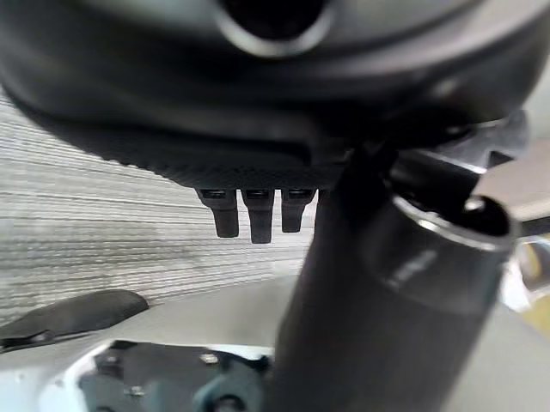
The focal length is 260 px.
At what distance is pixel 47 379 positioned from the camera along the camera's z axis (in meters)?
0.136

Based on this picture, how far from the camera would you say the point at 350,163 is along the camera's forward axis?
2.52 inches

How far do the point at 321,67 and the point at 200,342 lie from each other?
130mm

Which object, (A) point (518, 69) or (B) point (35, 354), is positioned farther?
(B) point (35, 354)

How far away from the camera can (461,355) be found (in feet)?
0.202

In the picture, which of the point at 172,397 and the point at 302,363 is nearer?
the point at 302,363

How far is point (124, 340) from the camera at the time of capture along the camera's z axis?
0.132 metres

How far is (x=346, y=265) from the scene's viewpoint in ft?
0.211

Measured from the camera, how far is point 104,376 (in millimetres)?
125

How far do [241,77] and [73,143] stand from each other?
0.047 meters

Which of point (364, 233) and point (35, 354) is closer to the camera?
point (364, 233)

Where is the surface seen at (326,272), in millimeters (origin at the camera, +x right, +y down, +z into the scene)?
(11, 16, 70)

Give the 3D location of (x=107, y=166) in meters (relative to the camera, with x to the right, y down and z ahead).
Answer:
(-0.225, -0.060, 0.328)

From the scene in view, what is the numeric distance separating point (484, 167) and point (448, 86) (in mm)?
18

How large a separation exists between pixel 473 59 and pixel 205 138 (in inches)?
1.99

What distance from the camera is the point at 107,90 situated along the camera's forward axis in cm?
4.8

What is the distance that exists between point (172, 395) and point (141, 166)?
101mm

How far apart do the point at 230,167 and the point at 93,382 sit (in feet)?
0.435

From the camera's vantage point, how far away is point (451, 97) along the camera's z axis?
0.047 metres

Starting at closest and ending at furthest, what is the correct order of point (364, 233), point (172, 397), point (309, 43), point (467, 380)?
1. point (309, 43)
2. point (364, 233)
3. point (172, 397)
4. point (467, 380)

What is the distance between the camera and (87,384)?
0.124m

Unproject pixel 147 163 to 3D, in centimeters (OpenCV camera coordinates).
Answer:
(-3.7, -1.3, 6.9)

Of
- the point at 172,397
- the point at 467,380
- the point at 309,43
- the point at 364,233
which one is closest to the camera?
the point at 309,43
